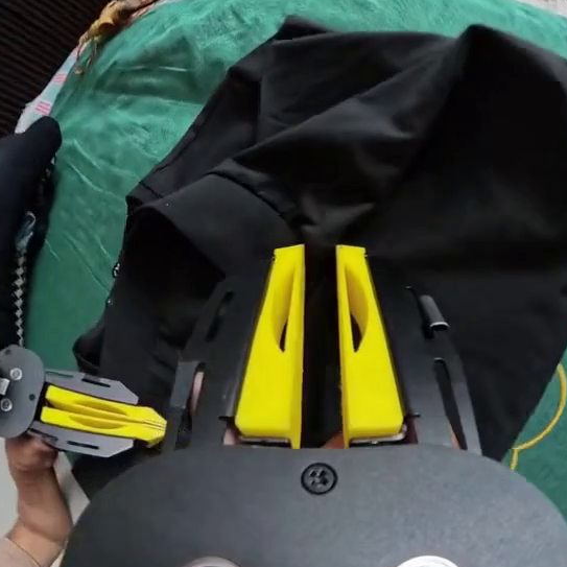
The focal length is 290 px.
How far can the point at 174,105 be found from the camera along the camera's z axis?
13.17 inches

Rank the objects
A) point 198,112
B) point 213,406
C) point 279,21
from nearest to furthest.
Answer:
1. point 213,406
2. point 279,21
3. point 198,112

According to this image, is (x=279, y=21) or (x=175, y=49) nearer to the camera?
(x=279, y=21)

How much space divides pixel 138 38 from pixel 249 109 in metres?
0.386

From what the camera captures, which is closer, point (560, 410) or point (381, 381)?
point (381, 381)

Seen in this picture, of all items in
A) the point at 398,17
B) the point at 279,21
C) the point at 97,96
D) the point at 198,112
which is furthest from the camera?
the point at 97,96

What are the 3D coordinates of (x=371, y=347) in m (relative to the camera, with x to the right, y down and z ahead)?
(0.023, 0.018, 0.077)

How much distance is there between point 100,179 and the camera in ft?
1.240

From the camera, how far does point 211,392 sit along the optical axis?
0.072 metres

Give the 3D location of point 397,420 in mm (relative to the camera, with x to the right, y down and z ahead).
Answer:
(25, 32, 61)

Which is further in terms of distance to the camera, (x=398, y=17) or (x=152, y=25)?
(x=152, y=25)

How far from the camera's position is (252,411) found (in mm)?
67

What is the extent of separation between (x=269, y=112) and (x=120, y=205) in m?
0.234

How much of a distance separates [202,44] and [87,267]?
1.098 feet

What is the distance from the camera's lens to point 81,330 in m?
0.363

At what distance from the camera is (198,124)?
0.278 meters

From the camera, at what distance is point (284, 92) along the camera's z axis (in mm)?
217

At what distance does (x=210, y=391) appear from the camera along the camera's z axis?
72 mm

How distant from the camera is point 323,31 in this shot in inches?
8.37

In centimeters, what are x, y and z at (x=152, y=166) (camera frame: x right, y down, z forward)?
(-16.3, -13.7, 32.5)

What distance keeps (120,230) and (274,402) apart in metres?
0.344

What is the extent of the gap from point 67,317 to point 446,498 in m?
0.503
